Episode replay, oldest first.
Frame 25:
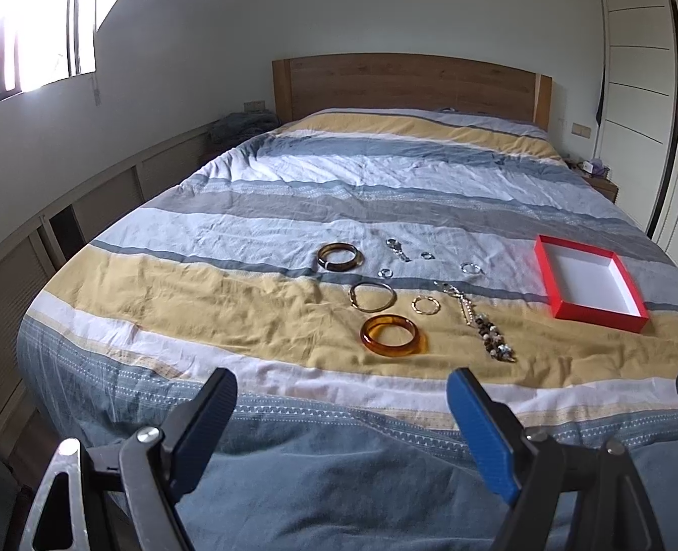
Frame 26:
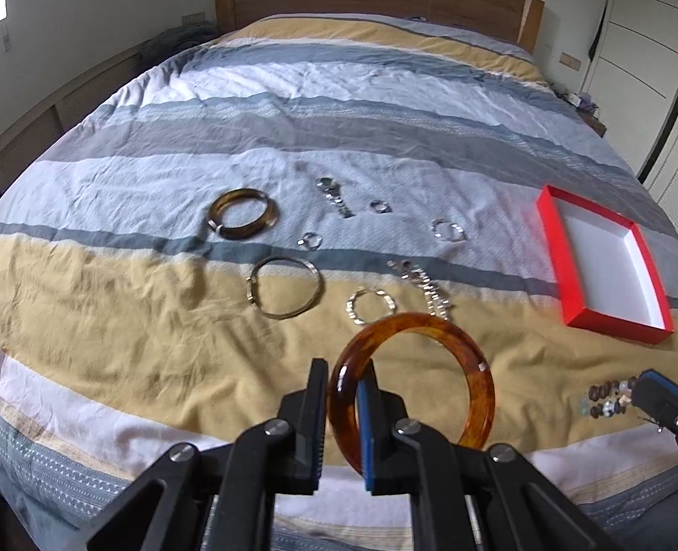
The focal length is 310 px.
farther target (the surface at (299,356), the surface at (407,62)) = The surface at (407,62)
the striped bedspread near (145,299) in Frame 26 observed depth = 10.1 inches
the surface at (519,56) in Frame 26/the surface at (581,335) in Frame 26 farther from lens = The surface at (519,56) in Frame 26
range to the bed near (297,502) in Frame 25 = 7.8 inches
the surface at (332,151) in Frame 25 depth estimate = 47.6 inches
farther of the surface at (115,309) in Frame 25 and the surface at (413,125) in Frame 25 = The surface at (413,125) in Frame 25
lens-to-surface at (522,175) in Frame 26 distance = 16.8 inches
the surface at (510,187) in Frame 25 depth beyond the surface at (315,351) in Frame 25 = 19.1 inches
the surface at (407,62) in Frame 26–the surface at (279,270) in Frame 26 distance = 36.7 inches
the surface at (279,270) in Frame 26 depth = 11.4 inches
